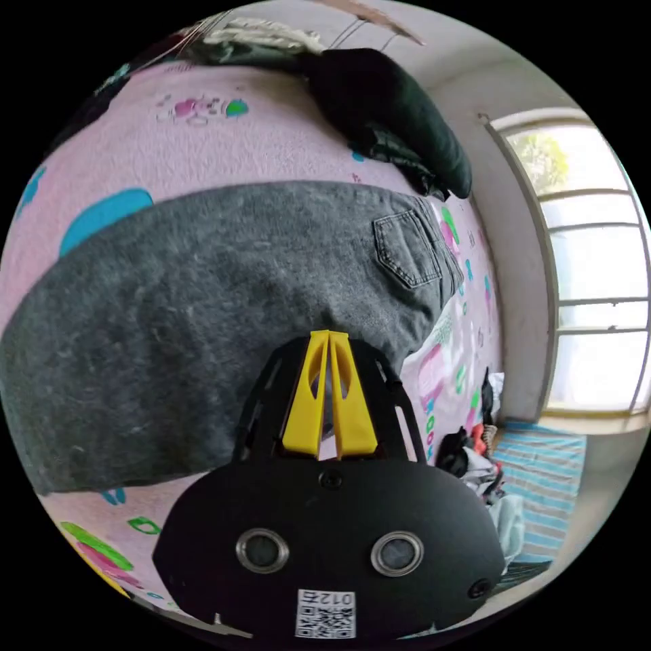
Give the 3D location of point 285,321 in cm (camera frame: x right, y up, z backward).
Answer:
(-3.3, 0.8, -15.7)

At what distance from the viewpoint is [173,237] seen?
10.7cm

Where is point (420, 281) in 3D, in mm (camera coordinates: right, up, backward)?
(130, 68, -235)

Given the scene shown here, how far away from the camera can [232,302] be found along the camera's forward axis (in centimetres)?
13.3

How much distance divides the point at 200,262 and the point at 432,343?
0.357 metres

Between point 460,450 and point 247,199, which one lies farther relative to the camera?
point 460,450

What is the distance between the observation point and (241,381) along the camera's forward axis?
13.5cm

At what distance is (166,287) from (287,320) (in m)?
0.100

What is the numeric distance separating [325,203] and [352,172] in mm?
127

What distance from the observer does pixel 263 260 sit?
148 mm

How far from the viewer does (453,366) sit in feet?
1.241

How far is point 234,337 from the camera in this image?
0.133 meters

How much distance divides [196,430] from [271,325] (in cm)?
10.3

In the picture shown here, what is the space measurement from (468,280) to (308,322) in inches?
23.22

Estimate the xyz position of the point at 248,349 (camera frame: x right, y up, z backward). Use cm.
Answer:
(-5.9, -1.4, -13.9)

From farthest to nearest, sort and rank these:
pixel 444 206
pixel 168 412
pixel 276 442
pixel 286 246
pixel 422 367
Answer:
1. pixel 444 206
2. pixel 422 367
3. pixel 286 246
4. pixel 168 412
5. pixel 276 442

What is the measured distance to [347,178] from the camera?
0.738ft

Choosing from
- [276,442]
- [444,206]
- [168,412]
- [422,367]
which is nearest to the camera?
[276,442]

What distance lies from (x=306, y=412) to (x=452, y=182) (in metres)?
0.634

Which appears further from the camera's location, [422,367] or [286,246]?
[422,367]

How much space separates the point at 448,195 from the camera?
42.4 centimetres

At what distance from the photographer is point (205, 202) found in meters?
0.120

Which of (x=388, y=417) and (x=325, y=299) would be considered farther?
(x=325, y=299)
